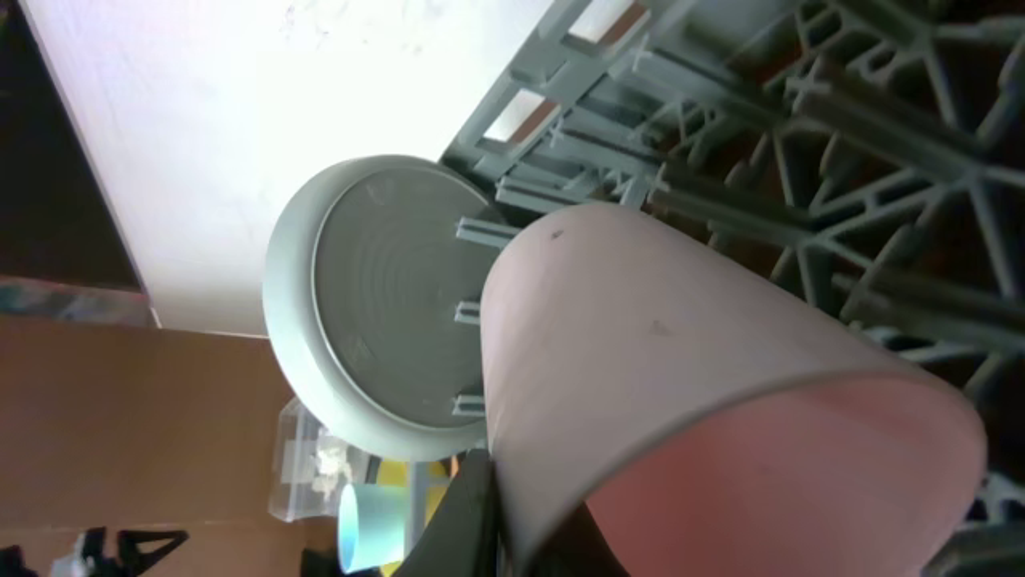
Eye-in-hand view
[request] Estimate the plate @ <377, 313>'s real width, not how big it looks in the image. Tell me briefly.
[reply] 100 mm wide.
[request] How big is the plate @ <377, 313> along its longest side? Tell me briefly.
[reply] 163 mm or so.
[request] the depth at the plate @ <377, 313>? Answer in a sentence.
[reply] It's roughly 268 mm from the lens.
